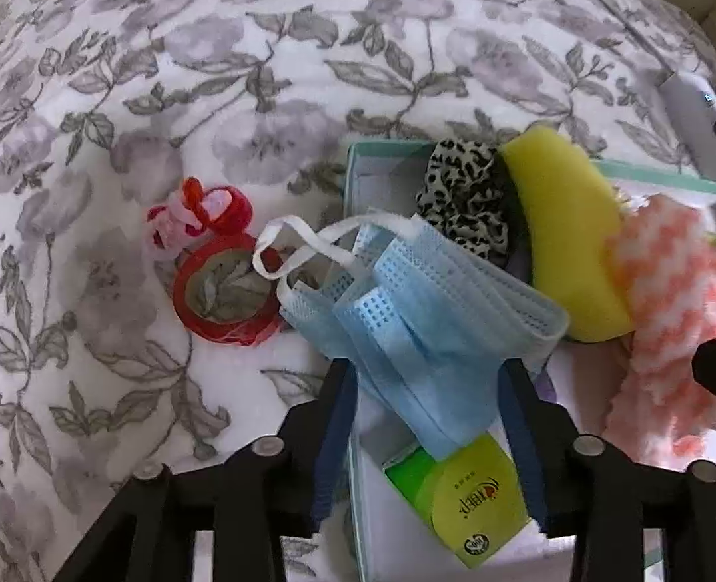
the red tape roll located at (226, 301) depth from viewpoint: 8 inches
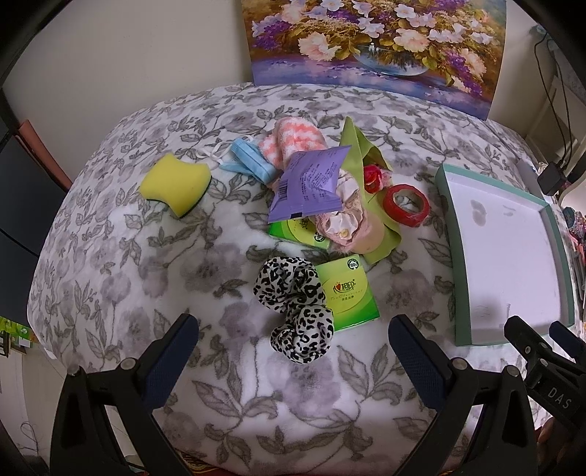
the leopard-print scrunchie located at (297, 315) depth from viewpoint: 7 inches
